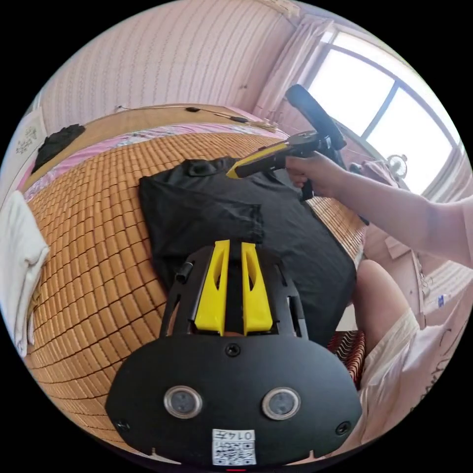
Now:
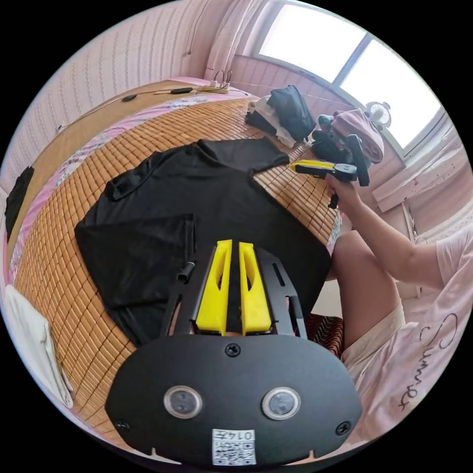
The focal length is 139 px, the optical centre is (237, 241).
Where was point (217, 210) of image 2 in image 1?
[278, 211]
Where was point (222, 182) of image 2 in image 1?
[281, 194]
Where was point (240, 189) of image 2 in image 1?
[293, 202]
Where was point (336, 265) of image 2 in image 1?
[360, 283]
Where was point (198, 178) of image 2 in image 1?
[262, 185]
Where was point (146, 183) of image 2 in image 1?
[220, 174]
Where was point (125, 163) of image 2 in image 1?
[199, 154]
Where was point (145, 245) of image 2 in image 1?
[217, 214]
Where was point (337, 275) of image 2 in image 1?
[360, 292]
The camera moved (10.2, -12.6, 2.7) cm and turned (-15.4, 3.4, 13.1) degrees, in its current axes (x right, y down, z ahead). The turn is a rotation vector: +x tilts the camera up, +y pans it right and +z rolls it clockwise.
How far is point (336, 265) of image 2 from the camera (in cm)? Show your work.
In image 1: (360, 283)
Lens distortion: too large to triangulate
Depth ~ 35.9 cm
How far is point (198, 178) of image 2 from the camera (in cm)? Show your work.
In image 1: (262, 185)
Lens distortion: too large to triangulate
Depth ~ 32.0 cm
